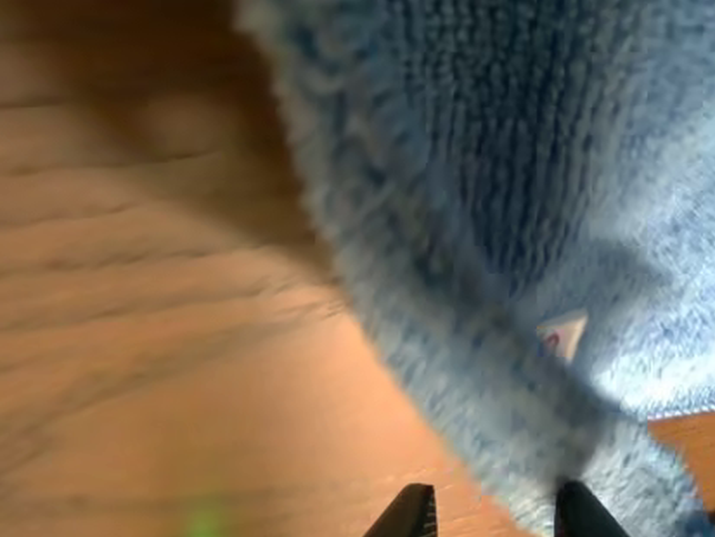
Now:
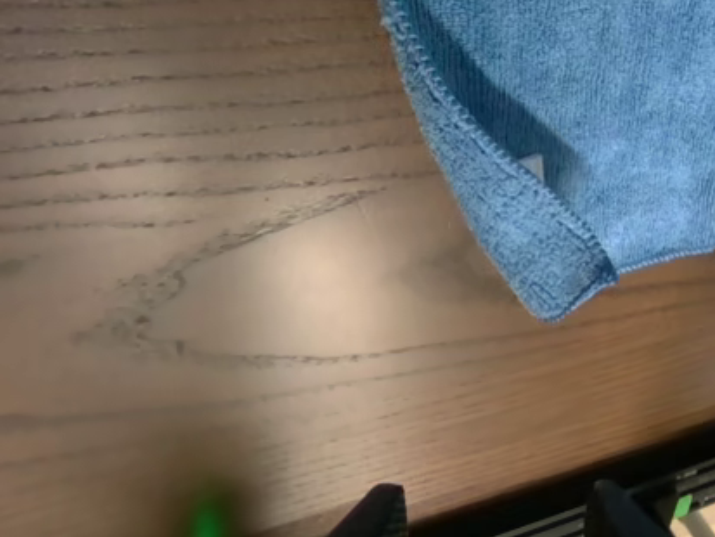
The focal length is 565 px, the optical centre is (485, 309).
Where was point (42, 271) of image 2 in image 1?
out of view
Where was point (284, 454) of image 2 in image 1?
out of view
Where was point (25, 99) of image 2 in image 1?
out of view
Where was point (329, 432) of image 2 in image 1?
out of view
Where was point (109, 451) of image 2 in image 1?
out of view
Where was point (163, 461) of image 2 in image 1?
out of view
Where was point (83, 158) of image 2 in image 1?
out of view
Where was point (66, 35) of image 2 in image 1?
out of view
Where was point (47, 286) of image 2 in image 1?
out of view
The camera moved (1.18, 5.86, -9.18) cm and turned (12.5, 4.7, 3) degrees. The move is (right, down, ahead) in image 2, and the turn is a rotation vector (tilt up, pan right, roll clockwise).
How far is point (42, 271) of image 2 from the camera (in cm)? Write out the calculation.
Match in image 1: out of view, so can't triangulate
Depth ≈ 16.4 cm
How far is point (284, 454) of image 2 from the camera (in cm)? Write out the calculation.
Match in image 1: out of view, so can't triangulate
Depth ≈ 24.2 cm
